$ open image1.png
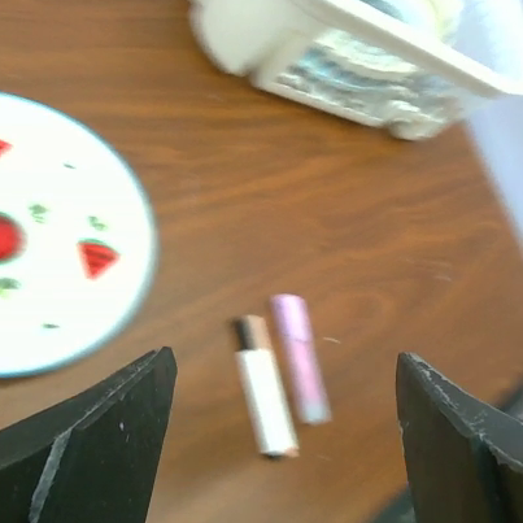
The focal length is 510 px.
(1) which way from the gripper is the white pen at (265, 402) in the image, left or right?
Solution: Left.
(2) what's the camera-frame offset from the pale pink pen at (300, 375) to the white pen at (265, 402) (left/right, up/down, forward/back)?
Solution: Left: 2.9 cm, down: 1.8 cm, back: 2.5 cm.
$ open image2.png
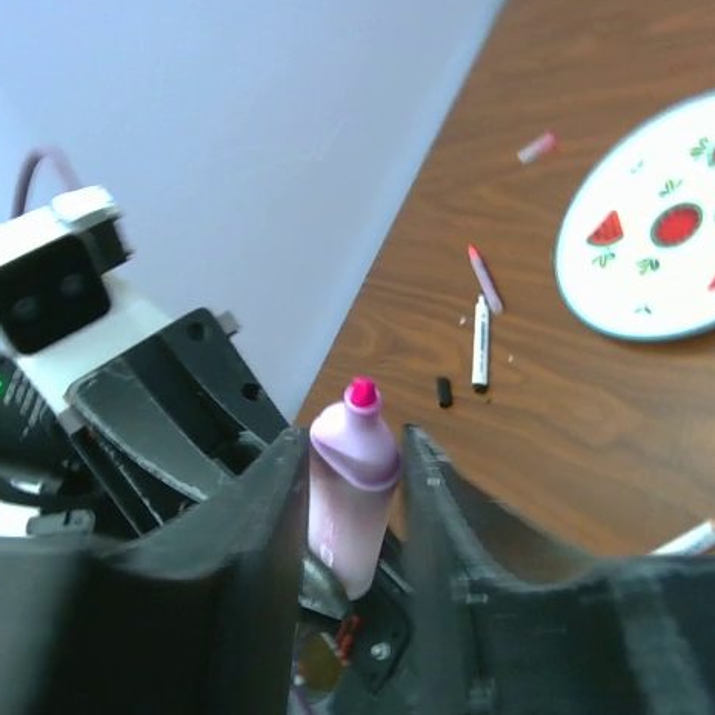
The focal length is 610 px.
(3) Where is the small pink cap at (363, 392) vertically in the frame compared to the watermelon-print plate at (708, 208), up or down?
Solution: Down.
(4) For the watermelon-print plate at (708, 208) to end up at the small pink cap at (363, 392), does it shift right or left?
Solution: Left.
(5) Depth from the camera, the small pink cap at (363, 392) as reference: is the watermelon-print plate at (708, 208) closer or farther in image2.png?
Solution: Farther.
